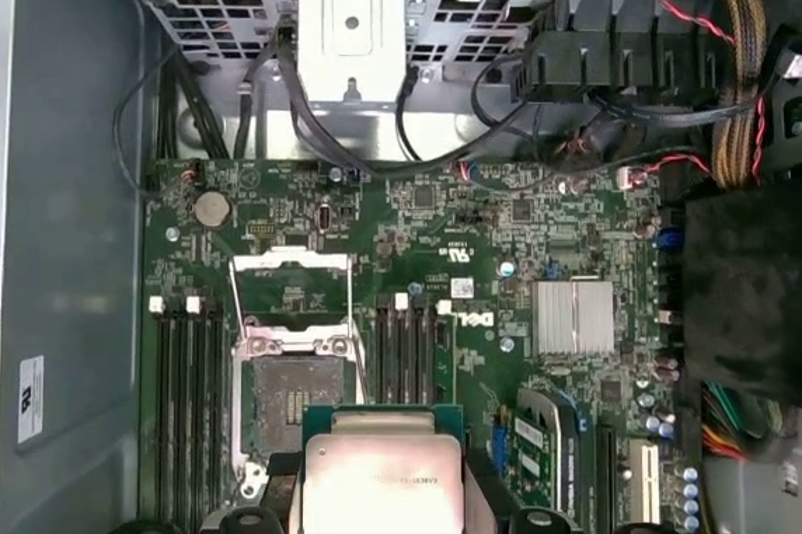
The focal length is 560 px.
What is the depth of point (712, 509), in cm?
31.7
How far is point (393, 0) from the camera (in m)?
0.250
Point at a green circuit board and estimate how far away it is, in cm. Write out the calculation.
Pixel: (452, 255)
Endpoints: (142, 346), (656, 346)
Size in the image = 656 − 142 = 514 px
True size ≈ 30.0 cm
Depth = focal length × true size / size in the image = 560 × 30.0 / 514 = 32.7 cm
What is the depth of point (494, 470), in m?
0.138
